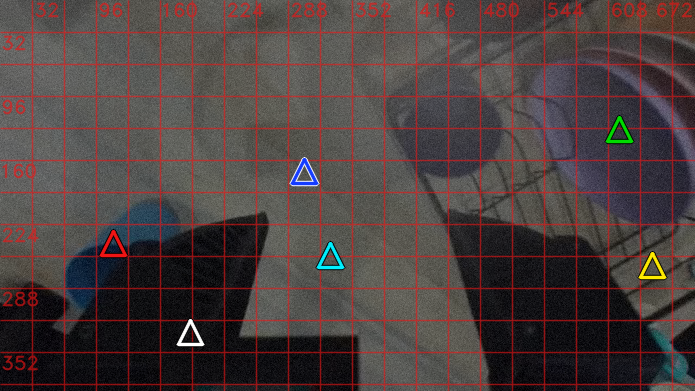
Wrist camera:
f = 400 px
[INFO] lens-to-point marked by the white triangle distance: 4.9 in
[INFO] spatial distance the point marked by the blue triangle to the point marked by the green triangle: 12.4 in
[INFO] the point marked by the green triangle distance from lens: 15.1 in
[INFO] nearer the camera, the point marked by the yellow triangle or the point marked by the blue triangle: the point marked by the blue triangle
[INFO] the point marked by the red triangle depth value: 12.2 in
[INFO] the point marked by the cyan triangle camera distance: 18.6 in
